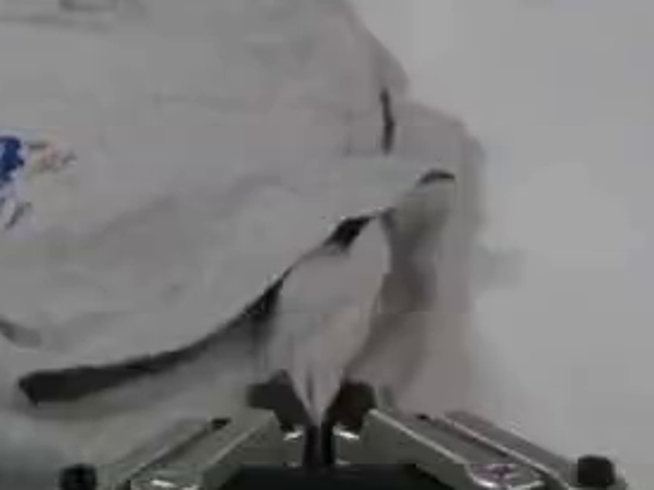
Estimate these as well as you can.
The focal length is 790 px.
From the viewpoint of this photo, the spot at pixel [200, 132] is 34.7 cm away.
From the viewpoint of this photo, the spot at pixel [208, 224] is 29.5 cm away.
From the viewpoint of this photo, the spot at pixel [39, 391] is 23.1 cm away.
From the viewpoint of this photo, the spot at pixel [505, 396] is 25.0 cm away.
